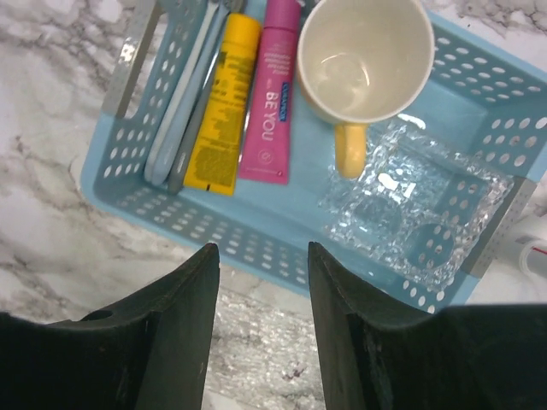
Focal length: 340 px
Between the magenta-pink squeeze tube near (272, 102) and the yellow ceramic mug, which object is the closer one to the gripper's fingertips? Format: JSON
=> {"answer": "magenta-pink squeeze tube"}
Does the gripper overshoot the yellow squeeze tube near (220, 112) with its fingertips when it advances 340 millimeters in its pointing direction? Format: JSON
=> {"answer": true}
left or right: which way does the yellow ceramic mug go to reach the light-blue perforated plastic basket near (128, 145)? Format: JSON
=> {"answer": "left"}
left or right: which way must the yellow squeeze tube near (220, 112) be moved to line up with the gripper? Format: JSON
=> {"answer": "right"}
If the robot picked up the yellow ceramic mug and carried it over to the light-blue perforated plastic basket near (128, 145), would it move up or down in the image? Format: JSON
=> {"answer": "down"}
